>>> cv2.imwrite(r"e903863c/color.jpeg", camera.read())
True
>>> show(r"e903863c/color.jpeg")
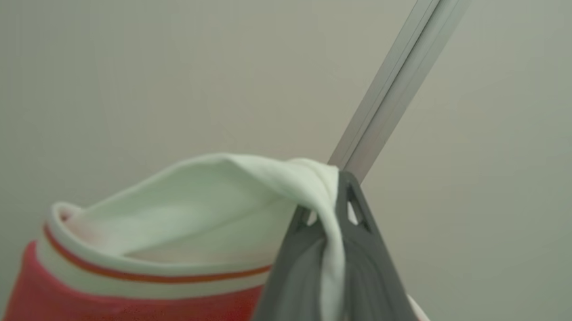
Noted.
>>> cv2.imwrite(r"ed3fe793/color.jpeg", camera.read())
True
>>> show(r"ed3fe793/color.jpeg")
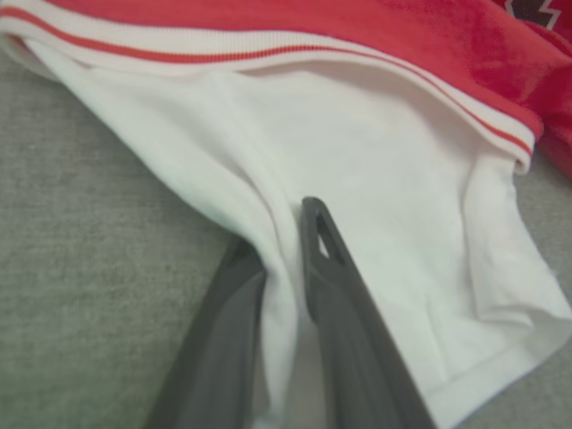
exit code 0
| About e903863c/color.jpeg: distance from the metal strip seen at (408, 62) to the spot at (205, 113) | 10.3 inches. |
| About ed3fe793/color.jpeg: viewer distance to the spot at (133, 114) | 3.7 inches. |
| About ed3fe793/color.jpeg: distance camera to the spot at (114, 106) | 3.7 inches. |
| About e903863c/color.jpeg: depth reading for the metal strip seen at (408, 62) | 16.4 inches. |
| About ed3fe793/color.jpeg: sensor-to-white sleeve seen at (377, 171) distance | 4.2 inches. |
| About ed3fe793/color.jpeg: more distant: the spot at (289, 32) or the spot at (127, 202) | The spot at (289, 32). |
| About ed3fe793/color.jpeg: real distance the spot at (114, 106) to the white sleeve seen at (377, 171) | 2.8 inches. |
